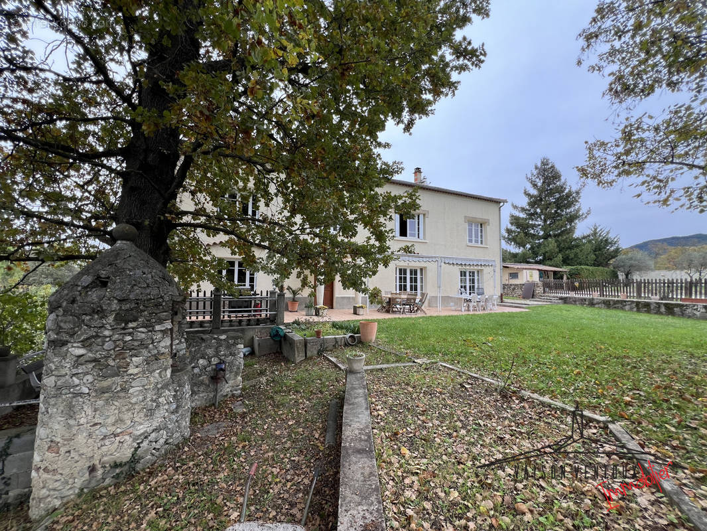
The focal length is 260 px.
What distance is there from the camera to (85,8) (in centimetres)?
313

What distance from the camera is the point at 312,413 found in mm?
4262

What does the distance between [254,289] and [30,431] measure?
8.21 meters

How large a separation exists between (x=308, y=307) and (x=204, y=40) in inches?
396

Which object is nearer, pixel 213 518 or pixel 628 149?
pixel 213 518

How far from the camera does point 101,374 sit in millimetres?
2949

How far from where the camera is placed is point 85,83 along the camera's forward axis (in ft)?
13.6

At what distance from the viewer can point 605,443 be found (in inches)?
112

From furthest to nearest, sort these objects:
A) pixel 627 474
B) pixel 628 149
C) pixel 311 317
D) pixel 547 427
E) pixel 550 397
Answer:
pixel 311 317 > pixel 628 149 > pixel 550 397 > pixel 547 427 > pixel 627 474

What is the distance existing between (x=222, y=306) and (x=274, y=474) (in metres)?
5.62

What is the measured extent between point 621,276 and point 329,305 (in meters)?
33.9

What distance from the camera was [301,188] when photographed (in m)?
4.09

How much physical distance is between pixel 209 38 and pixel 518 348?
8.45 m

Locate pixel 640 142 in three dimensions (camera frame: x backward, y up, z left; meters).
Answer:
(-5.44, 2.53, -5.89)

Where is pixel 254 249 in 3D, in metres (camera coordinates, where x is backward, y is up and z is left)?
(-12.24, 0.75, 4.58)

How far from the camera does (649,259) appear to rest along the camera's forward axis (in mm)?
32750

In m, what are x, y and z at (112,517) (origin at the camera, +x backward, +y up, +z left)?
(-2.70, -2.57, 2.46)

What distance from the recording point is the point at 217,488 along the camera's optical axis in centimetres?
297

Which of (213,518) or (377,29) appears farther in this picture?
(377,29)

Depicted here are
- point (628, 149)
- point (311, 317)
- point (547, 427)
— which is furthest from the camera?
point (311, 317)

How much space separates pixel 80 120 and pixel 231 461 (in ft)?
15.2

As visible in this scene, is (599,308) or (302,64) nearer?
(302,64)

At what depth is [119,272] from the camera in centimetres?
313
